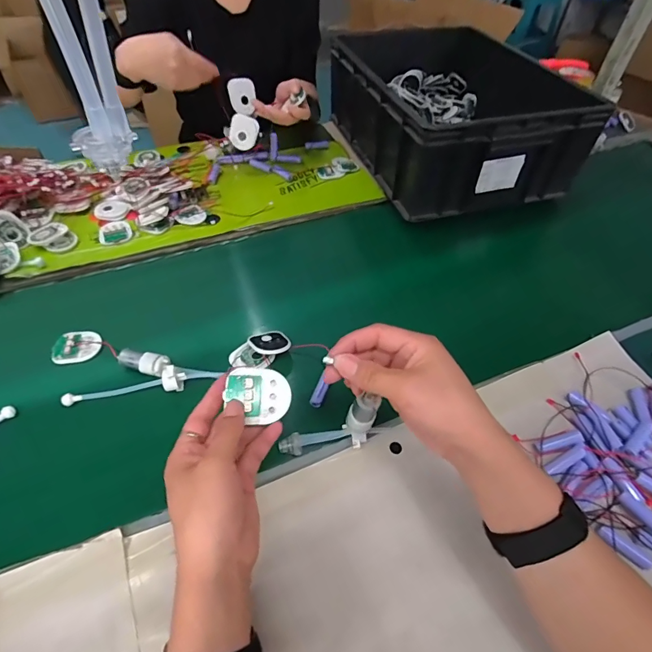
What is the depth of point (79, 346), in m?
0.532
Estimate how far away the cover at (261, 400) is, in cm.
36.0
